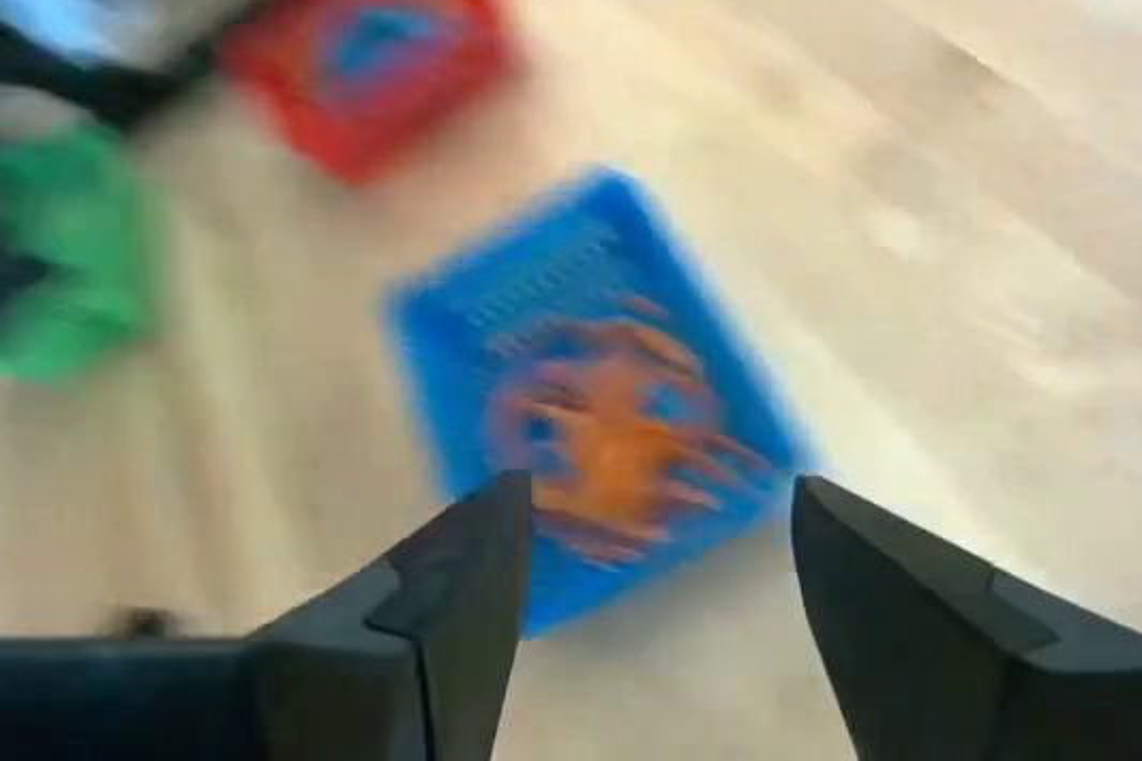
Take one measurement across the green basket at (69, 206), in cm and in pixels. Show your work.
True size ≈ 16.9 cm
Opposite edges: (22, 377), (102, 130)
Size in pixels = √((102 - 22)² + (377 - 130)²) = 260 px
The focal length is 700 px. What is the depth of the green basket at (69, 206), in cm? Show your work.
Depth = focal length · true size / size in pixels = 700 · 16.9 / 260 = 45.5 cm
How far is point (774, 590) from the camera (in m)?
0.254
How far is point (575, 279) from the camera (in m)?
0.314
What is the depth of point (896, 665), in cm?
7.5
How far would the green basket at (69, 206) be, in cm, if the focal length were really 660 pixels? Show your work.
Depth = focal length · true size / size in pixels = 660 · 16.9 / 260 = 42.9 cm
